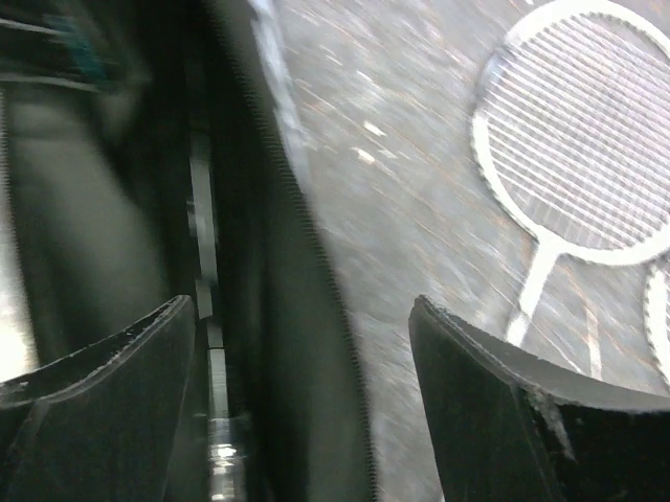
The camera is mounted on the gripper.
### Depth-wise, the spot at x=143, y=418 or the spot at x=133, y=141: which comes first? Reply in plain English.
The spot at x=143, y=418 is in front.

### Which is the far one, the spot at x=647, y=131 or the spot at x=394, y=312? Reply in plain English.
The farther one is the spot at x=647, y=131.

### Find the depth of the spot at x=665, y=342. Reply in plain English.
13.9 inches.

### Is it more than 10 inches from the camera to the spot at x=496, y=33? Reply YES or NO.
YES.

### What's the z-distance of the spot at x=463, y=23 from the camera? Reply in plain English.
15.3 inches or so.

